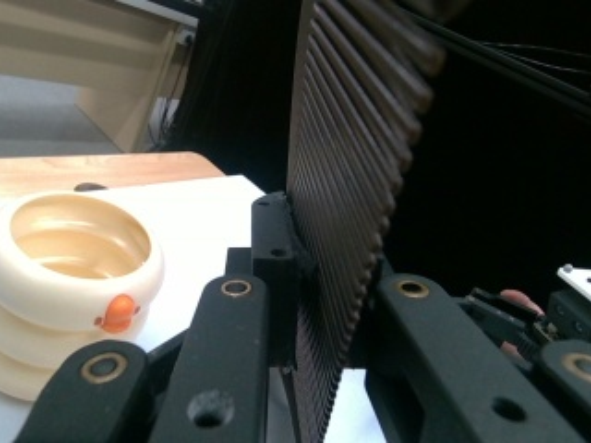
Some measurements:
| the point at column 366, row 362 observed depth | 3 in |
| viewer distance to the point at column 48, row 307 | 7 in |
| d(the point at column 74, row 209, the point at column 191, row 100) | 52 in |
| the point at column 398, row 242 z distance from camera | 48 in |
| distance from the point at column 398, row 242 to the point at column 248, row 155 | 24 in |
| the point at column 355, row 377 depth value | 15 in |
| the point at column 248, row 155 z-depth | 58 in |
